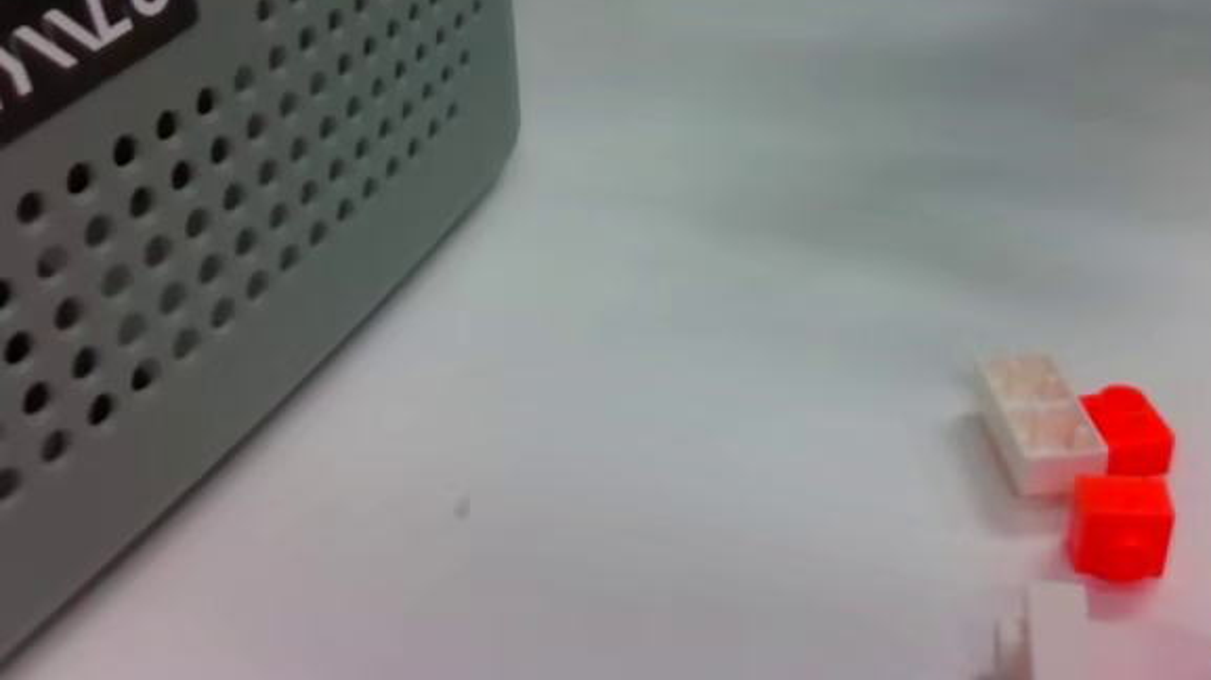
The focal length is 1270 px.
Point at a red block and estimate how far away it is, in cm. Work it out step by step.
Pixel: (1121, 527)
Edges: (1116, 580), (1124, 478)
Span in the image = sqrt((1124 - 1116)^2 + (580 - 478)^2) = 102 px
Real span: about 1.8 cm
Distance = focal length * real span / span in the image = 1270 * 1.8 / 102 = 22.4 cm
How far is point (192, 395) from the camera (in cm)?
24.5
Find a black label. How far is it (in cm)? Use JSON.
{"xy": [95, 13], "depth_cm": 21.0}
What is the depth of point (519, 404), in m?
0.283
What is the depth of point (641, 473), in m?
0.261
